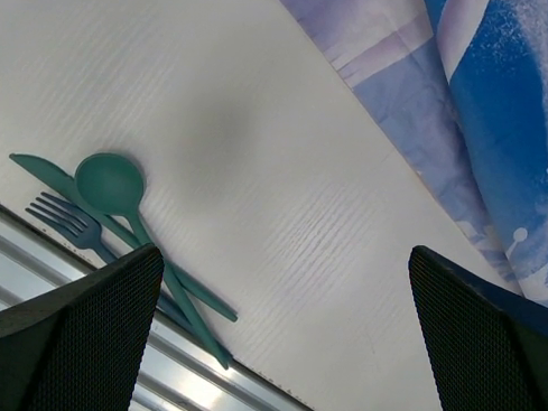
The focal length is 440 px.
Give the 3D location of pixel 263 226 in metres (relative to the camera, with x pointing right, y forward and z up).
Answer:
(-0.007, 0.317, -0.015)

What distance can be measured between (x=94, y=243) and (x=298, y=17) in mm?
205

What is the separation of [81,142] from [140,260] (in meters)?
0.193

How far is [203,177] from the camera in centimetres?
30.5

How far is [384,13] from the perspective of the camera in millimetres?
294

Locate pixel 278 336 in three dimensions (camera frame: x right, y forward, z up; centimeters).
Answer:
(0.4, 33.4, -9.9)

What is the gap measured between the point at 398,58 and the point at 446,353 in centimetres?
23.8

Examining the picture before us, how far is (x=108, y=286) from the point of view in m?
0.107

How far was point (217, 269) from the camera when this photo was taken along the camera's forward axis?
31.9 cm

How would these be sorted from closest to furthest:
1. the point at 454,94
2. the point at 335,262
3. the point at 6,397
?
1. the point at 6,397
2. the point at 454,94
3. the point at 335,262

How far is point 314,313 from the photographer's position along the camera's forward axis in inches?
13.15

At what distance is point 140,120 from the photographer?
29.4cm

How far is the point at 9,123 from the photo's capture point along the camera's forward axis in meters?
0.285

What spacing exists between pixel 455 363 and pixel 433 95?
244 mm

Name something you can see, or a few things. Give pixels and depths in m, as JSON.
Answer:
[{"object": "teal spoon", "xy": [110, 184], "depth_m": 0.288}]

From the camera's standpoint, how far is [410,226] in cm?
33.0

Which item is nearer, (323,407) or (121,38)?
(121,38)

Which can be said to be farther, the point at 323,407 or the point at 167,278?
the point at 323,407
